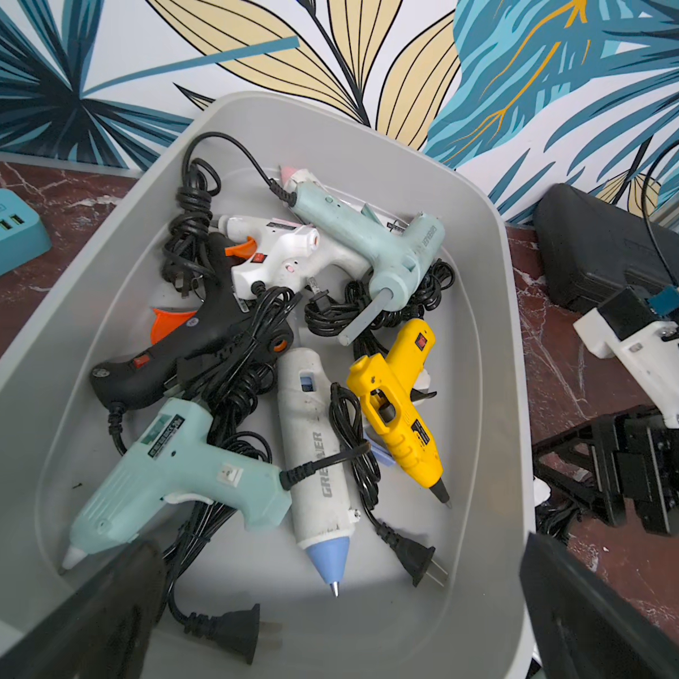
Suppose the gripper picks items starting from the bottom of the frame and working up. Which of the plug seen at (412, 553) or the mint glue gun seen at (400, 258) does it pick first? the plug
Compared with the plug seen at (412, 553), does the mint glue gun seen at (400, 258) have more room between it and the photo's bottom edge? yes
